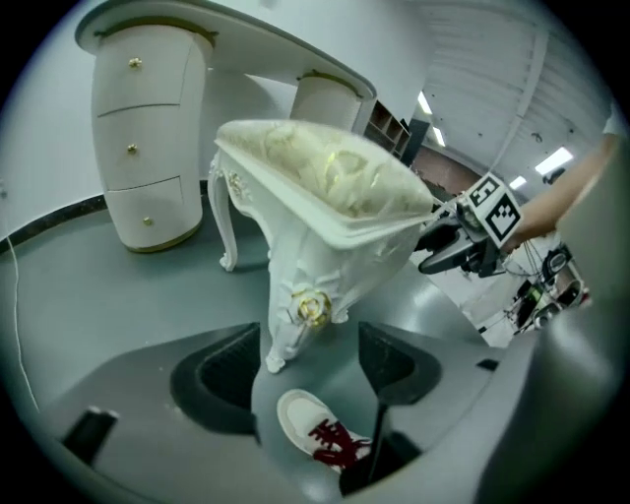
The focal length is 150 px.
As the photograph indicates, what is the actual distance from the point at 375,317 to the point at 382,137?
1.69 m

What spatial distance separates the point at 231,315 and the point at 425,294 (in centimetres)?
86.5

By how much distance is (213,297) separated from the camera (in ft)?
1.27

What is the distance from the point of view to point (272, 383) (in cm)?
28.1

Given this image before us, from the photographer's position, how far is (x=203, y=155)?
636mm

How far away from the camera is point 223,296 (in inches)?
15.78

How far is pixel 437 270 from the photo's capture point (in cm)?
18.6

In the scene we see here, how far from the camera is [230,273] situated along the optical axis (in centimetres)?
46.6

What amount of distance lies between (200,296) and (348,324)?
481mm

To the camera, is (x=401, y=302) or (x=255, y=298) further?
(x=401, y=302)

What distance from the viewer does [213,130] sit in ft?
1.89

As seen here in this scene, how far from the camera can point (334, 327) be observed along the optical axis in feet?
1.43

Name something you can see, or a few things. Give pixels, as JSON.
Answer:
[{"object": "carved white leg", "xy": [304, 304]}]

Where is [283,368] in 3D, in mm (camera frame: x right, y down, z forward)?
(-82, 300, 315)

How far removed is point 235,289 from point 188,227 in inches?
13.81

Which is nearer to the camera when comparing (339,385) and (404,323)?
(339,385)

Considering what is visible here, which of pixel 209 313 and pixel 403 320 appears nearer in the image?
pixel 209 313

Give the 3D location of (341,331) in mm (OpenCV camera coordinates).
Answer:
(78, 253, 430)
